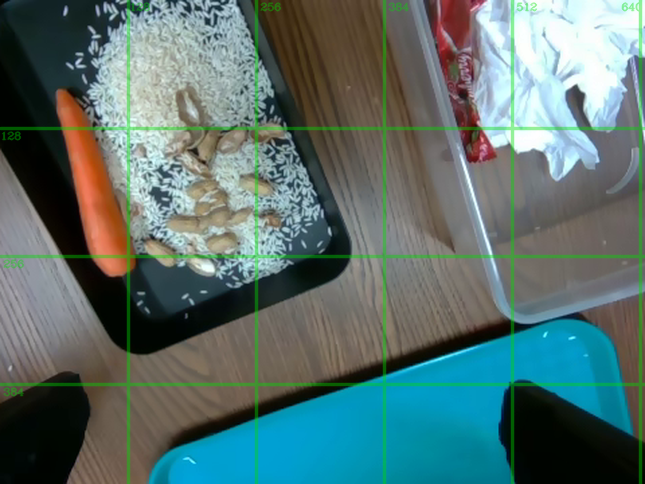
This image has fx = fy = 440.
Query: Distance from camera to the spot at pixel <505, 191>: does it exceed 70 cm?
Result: Nope
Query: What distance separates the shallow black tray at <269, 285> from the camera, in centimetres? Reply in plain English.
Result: The picture puts the shallow black tray at <269, 285> at a depth of 34.0 cm.
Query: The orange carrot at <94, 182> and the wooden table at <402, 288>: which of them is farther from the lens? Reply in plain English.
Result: Comparing the orange carrot at <94, 182> with the wooden table at <402, 288>, the object at greater depth is the wooden table.
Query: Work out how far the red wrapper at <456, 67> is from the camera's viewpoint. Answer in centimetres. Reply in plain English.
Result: The camera sees the red wrapper at <456, 67> at a depth of 27.7 cm.
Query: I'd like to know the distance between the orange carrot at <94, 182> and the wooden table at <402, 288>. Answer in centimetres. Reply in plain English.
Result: The actual distance between the orange carrot at <94, 182> and the wooden table at <402, 288> is close to 24.5 cm.
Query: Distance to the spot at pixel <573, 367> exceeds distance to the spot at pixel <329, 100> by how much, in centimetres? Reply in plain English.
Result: How much farther the spot at pixel <573, 367> is than the spot at pixel <329, 100> from the camera: 7.1 cm.
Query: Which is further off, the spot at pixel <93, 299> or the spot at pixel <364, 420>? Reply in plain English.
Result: Out of the spot at pixel <93, 299> and the spot at pixel <364, 420>, the one further from the camera is the spot at pixel <364, 420>.
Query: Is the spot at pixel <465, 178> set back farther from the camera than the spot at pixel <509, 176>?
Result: Nope
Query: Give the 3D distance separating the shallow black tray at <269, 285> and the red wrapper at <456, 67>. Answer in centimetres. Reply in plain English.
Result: Measured point to point, the shallow black tray at <269, 285> and the red wrapper at <456, 67> are 20.0 cm apart.
